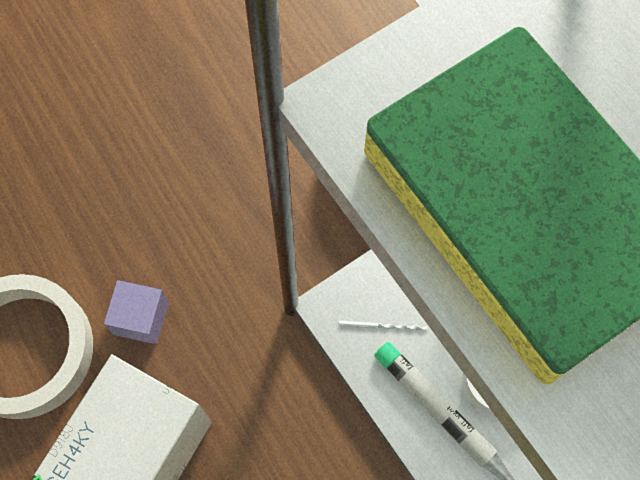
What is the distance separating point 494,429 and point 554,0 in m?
0.332

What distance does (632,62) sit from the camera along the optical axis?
14.40 inches

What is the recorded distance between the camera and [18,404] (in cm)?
61.6

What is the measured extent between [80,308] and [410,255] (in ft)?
1.235

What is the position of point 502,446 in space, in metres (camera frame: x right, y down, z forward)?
(0.122, 0.138, 0.615)

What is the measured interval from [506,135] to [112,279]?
1.350ft

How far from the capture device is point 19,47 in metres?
0.733

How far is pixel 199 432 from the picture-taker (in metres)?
0.611

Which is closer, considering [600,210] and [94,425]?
[600,210]

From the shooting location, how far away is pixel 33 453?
24.78 inches

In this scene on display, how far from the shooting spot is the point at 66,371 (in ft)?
2.047

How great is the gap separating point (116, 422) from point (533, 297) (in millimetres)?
331

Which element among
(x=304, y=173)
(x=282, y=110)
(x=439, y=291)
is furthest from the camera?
(x=304, y=173)

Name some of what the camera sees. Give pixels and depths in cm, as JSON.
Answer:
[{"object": "marker", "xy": [441, 410], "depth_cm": 60.8}]

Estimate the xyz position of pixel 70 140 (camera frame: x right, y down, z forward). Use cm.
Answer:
(-19.1, -7.6, 70.7)

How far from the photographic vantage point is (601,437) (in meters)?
0.318

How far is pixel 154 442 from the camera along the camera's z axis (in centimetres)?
55.5

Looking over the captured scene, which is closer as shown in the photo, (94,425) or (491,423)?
(94,425)
